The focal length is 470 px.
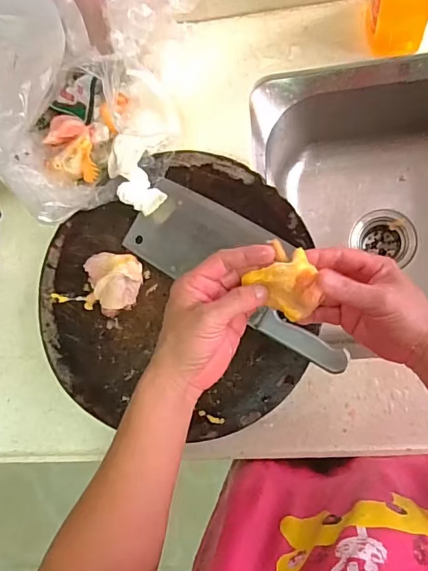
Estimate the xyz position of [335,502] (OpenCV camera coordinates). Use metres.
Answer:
(0.111, 0.196, 0.404)

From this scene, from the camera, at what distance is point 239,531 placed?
394mm

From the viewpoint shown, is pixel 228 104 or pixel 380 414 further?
pixel 228 104

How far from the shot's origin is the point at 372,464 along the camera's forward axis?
1.723ft

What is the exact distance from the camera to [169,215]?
2.004 feet

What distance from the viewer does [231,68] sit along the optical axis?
0.66 meters

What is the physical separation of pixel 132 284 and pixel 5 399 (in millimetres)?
262

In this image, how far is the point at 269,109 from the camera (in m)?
0.67

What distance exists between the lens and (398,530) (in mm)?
323

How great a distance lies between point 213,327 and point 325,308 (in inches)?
5.07

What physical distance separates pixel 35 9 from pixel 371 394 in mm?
539

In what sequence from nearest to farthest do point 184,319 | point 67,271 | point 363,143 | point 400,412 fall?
point 184,319 < point 400,412 < point 67,271 < point 363,143

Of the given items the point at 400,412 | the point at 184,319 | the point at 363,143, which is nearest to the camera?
the point at 184,319

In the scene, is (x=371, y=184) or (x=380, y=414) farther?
(x=371, y=184)

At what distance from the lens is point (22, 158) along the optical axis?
0.62 metres

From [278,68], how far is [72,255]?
0.38 metres

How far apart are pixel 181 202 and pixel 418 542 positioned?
1.484ft

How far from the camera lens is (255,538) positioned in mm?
379

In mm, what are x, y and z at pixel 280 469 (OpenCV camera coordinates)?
(81, 224, 548)

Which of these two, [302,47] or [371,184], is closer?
[302,47]

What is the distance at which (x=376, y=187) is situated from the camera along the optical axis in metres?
0.81

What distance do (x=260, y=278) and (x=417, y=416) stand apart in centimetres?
30.4

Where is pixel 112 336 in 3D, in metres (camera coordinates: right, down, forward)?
(-0.129, 0.067, 0.606)
